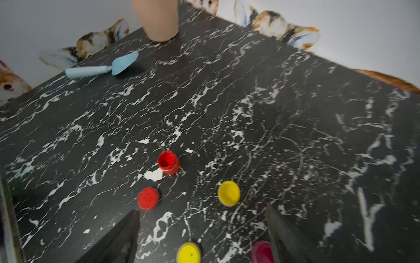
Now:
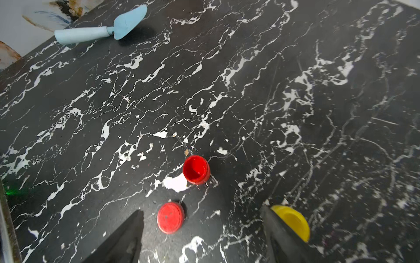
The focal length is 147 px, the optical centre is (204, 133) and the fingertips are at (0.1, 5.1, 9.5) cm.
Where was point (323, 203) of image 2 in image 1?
[257, 180]
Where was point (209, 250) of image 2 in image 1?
[176, 220]
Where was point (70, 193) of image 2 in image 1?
[68, 189]
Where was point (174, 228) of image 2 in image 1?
[150, 206]
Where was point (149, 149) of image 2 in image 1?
[135, 152]
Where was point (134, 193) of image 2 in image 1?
[121, 184]
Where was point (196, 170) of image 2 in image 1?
[167, 161]
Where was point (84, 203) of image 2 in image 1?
[80, 195]
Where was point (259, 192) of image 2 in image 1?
[214, 176]
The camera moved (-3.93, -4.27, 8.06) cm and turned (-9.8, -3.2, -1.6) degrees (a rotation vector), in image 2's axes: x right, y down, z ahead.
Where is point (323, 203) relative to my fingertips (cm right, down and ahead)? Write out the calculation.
In image 1: (257, 180)
Lens distortion: small
Corrected for the turn = (257, 180) rotated by (9.8, 3.2, 1.6) degrees = (263, 156)
Disparity in x = 263 - 323 = -60 px
Pixels from centre = 263 - 204 = 59 px
Depth = (focal length * move right - pixels from centre * move ahead) / disparity = (147 * (-3.93) - 59 * 8.06) / (-60) = (-577.71 - 475.54) / (-60) = -1053.25 / (-60) = 17.6 cm
Right of the camera: about 14.4 cm
Down from the camera: about 7.7 cm
From the fingertips = (right, down, depth) - fingertips = (14.4, 7.7, 17.6) - (0.1, 5.1, 9.5) = (14.3, 2.6, 8.1) cm
Would closing now pinch that exact spot? no
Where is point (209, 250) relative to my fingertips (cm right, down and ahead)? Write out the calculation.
In image 1: (176, 220)
Lens distortion: small
Corrected for the turn = (176, 220) rotated by (9.8, 3.2, 1.6) degrees = (184, 188)
Disparity in y = 188 - 250 = -62 px
Pixels from centre = 188 - 133 = 55 px
Depth = (focal length * move down - pixels from centre * move ahead) / disparity = (147 * (-4.27) - 55 * 8.06) / (-62) = (-627.69 - 443.3) / (-62) = -1070.99 / (-62) = 17.3 cm
Right of the camera: about 0.7 cm
Down from the camera: about 12.9 cm
From the fingertips = (right, down, depth) - fingertips = (0.7, 12.9, 17.3) - (0.1, 5.1, 9.5) = (0.6, 7.8, 7.8) cm
Would closing now pinch that exact spot? no
